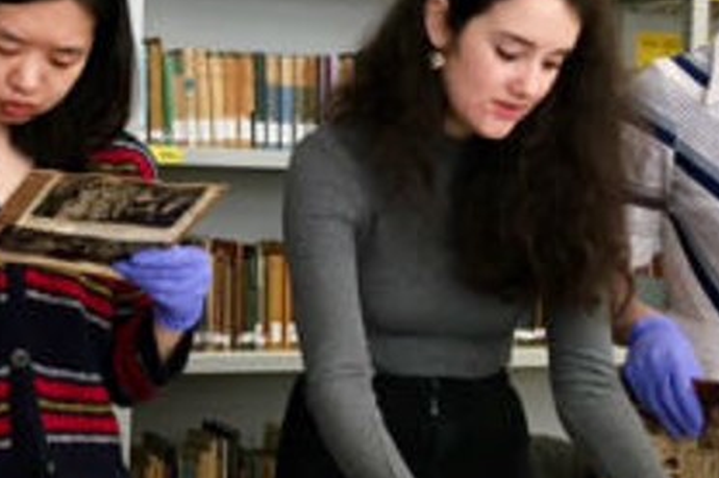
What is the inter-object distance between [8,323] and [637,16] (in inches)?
110

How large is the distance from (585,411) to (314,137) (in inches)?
16.9

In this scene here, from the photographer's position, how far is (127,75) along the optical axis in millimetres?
1617

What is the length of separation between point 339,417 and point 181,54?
1795mm

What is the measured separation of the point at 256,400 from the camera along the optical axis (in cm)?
358

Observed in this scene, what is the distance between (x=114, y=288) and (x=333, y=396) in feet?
1.00

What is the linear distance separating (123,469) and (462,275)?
45 centimetres

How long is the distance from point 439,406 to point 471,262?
0.17 m

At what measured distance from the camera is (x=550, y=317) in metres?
1.68

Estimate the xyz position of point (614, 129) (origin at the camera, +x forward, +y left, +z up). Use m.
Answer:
(1.70, -0.29, 0.13)

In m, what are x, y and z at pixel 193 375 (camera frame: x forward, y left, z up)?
(3.35, 0.39, -0.32)

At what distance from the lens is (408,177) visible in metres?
1.63

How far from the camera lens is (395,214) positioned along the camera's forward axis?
164 cm

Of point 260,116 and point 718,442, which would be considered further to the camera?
point 260,116

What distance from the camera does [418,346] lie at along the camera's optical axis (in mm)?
1671

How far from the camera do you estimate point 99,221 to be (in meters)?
1.38

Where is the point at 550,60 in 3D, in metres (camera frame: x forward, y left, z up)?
(1.62, -0.21, 0.20)

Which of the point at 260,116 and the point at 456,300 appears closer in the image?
the point at 456,300

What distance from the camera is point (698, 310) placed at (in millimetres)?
1844

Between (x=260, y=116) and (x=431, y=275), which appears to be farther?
(x=260, y=116)

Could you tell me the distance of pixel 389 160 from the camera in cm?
163
